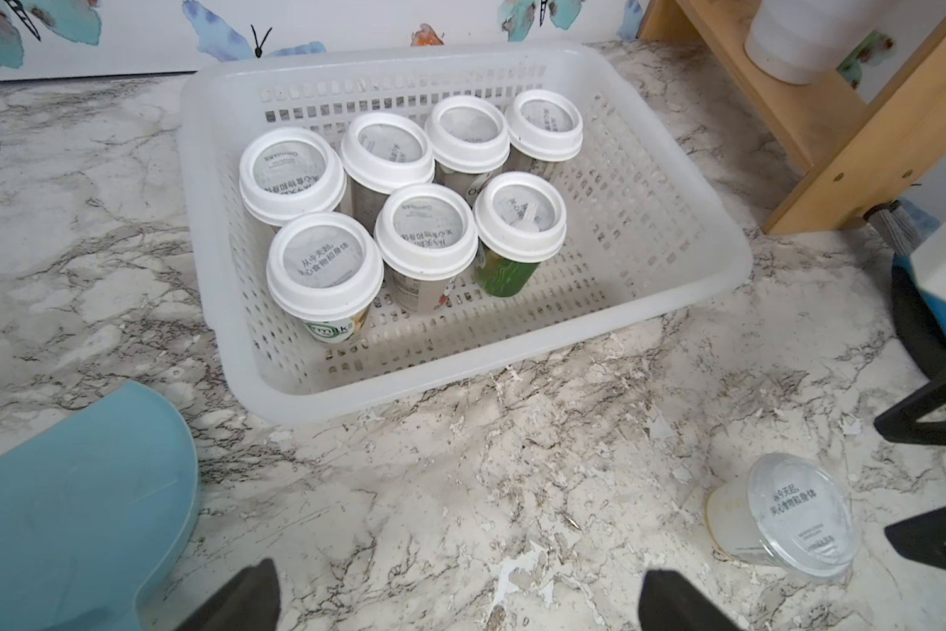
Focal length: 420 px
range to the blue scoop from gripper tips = 0.29 m
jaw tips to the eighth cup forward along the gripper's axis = 0.13 m
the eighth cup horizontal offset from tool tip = Right by 0.21 m
